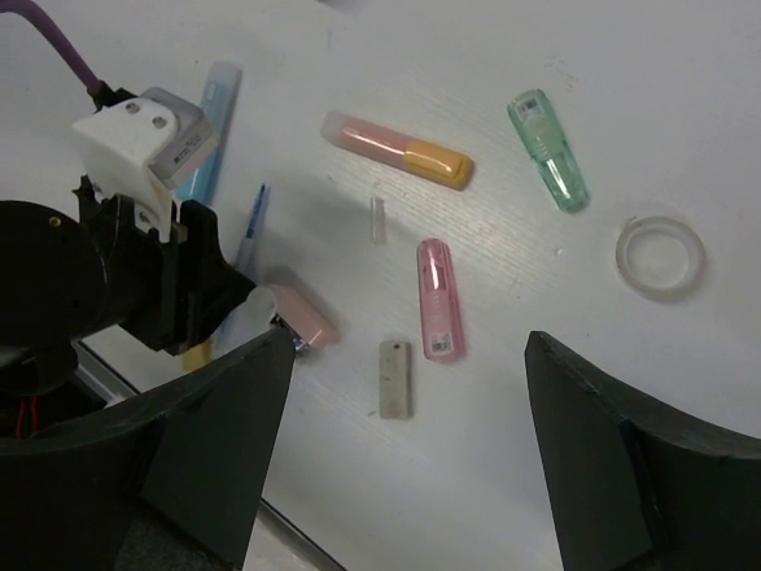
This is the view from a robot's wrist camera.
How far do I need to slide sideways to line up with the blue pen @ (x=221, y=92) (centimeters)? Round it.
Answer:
Maybe 16cm to the left.
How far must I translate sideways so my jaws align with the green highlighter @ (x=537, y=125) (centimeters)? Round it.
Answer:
That's 8cm to the right.
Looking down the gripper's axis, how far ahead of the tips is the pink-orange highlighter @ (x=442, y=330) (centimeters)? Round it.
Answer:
Roughly 12cm.
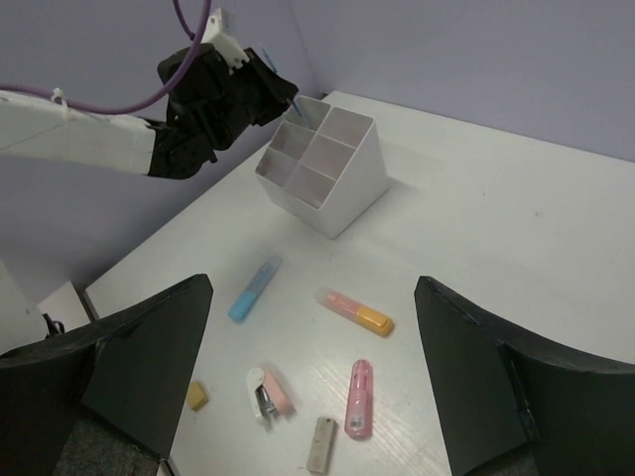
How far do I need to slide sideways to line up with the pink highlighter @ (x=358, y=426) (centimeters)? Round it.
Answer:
Maybe 4cm to the right.
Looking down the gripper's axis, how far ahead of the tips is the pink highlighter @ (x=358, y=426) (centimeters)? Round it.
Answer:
Roughly 3cm.
